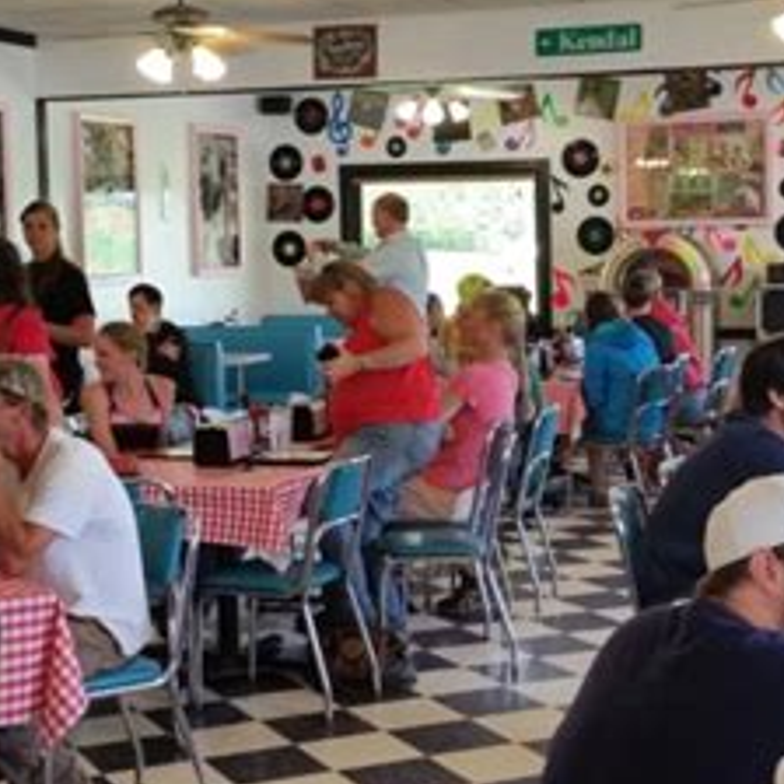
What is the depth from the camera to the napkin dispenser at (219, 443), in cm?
591.4
